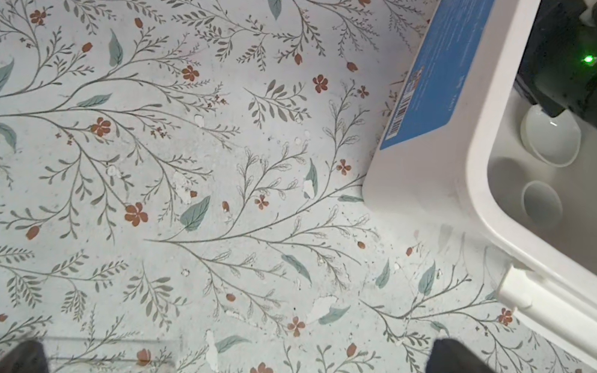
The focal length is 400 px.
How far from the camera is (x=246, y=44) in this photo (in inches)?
14.71

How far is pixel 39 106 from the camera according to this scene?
30.8 cm

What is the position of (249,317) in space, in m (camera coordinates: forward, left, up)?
(0.356, 0.045, -0.102)

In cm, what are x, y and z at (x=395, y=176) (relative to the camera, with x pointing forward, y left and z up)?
(34.0, -7.5, 0.9)

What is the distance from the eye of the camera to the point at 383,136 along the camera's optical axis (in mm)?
401

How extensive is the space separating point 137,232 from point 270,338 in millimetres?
140

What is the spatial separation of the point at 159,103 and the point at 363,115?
0.652 feet

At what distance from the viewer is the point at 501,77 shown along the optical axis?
0.798 feet

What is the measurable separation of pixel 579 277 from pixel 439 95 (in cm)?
14.4

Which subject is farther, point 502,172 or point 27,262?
point 502,172

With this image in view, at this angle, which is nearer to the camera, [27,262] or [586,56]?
[27,262]

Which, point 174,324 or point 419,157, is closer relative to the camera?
point 419,157

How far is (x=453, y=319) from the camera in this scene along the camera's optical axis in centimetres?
42.2

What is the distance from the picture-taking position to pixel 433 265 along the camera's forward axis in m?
0.42

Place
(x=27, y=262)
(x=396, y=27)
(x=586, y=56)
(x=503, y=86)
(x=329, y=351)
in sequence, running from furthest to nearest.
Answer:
(x=396, y=27)
(x=329, y=351)
(x=586, y=56)
(x=27, y=262)
(x=503, y=86)

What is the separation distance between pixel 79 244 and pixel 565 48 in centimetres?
40.9

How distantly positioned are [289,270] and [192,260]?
0.09 m

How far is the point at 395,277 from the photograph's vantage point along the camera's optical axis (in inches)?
15.98

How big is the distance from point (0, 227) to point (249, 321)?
0.21m

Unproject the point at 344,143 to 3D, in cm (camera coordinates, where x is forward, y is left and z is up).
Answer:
(40.0, -4.1, 4.0)

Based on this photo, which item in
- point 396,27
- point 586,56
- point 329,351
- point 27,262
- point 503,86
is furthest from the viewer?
point 396,27

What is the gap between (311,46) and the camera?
397mm

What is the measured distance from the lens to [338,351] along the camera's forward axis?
38.0cm
